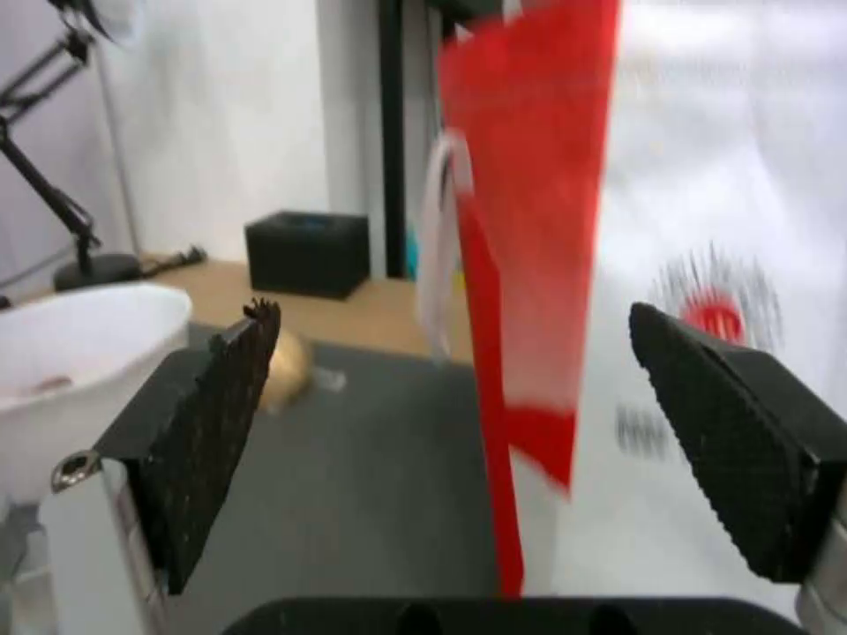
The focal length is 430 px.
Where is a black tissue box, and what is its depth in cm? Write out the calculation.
Location: (307, 254)
Edges: (247, 251), (369, 258)
Size in the image = sqrt((369 - 247)**2 + (258 - 251)**2) = 122 px
True size ~ 22.8 cm
Distance = focal length * true size / size in the image = 430 * 22.8 / 122 = 80.4 cm
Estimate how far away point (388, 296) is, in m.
0.80
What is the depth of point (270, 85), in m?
0.85
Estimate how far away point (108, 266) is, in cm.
87.0
